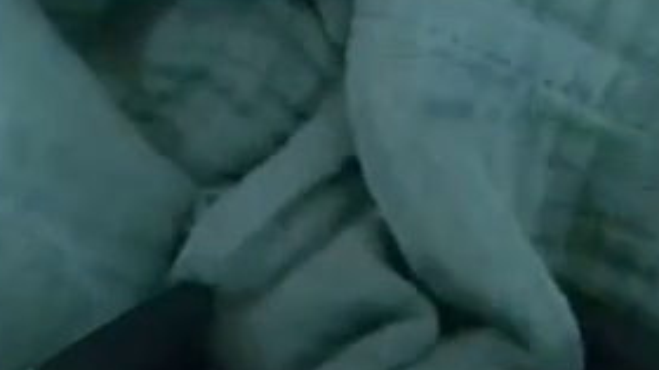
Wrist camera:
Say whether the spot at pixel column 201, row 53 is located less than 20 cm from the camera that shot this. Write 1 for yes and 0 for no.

1

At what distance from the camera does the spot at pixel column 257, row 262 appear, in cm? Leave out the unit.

9.7

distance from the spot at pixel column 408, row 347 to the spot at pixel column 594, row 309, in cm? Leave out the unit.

2.5

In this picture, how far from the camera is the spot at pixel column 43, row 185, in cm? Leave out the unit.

9.5

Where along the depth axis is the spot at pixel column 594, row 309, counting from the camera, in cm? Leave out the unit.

9.7

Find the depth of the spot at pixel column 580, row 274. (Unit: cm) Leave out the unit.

10.3

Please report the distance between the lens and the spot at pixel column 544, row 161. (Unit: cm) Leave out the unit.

10.0

